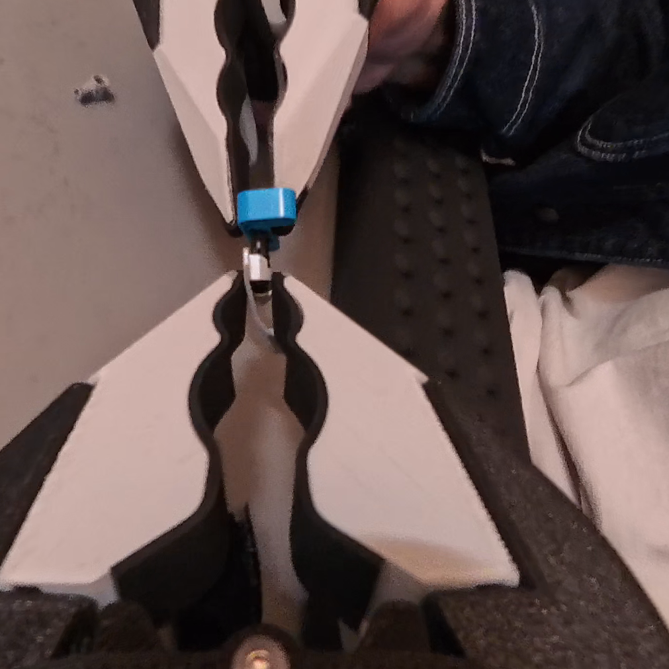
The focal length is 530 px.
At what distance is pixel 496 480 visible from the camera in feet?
0.263

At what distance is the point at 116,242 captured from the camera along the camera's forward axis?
0.191 metres

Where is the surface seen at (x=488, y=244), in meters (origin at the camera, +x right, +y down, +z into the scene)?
(0.081, -0.050, 0.305)

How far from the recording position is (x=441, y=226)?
0.286 m

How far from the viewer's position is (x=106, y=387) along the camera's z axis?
8.8 cm

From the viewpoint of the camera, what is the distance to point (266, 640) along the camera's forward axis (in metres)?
0.057

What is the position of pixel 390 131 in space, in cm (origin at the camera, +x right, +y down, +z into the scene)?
(2.9, -11.5, 30.6)

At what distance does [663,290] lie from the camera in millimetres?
340

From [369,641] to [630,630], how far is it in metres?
0.029

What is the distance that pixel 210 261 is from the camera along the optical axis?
213 millimetres

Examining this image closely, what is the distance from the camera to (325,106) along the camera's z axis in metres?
0.148

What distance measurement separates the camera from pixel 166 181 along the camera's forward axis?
21.9 centimetres

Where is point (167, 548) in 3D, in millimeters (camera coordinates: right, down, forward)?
(-21, 27, 65)
